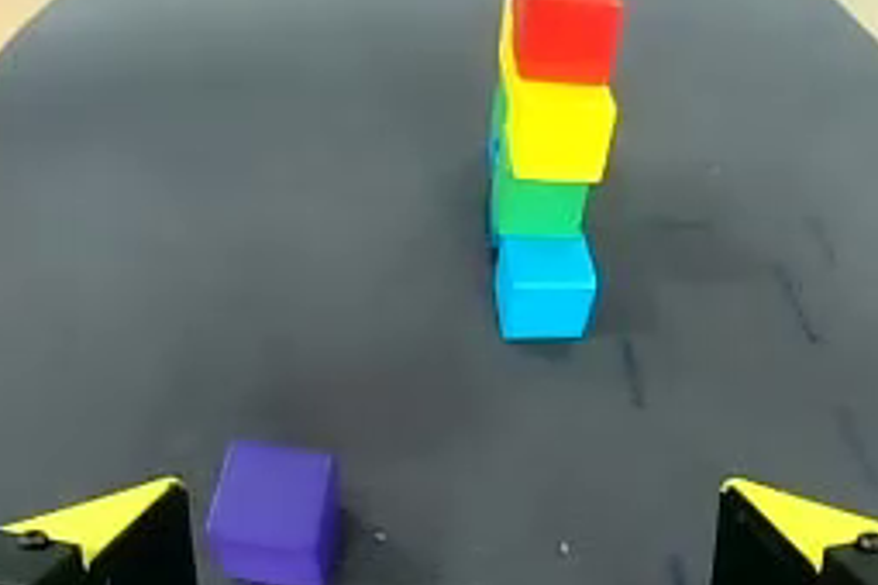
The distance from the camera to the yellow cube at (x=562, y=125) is 23.2 cm.
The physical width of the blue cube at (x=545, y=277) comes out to 3.4 cm.
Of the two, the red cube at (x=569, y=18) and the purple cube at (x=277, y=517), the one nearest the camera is the purple cube.
